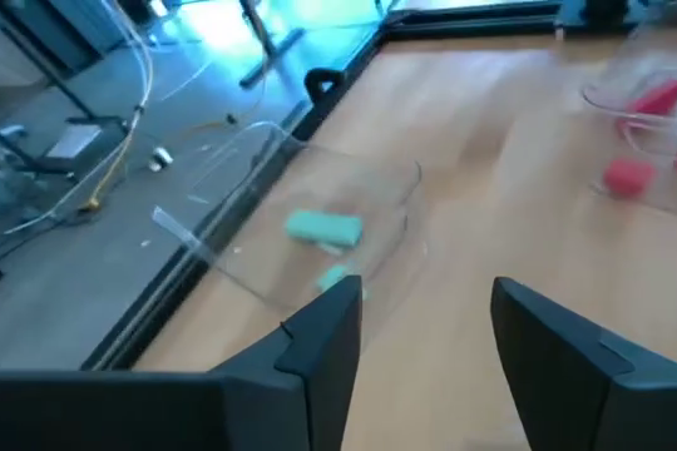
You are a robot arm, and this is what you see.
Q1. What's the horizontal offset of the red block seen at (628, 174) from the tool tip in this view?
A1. 23.3 centimeters to the right

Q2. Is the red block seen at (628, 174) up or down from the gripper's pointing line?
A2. down

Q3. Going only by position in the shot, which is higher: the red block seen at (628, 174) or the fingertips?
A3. the red block seen at (628, 174)

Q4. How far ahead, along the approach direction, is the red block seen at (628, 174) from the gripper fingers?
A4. 30.5 centimeters

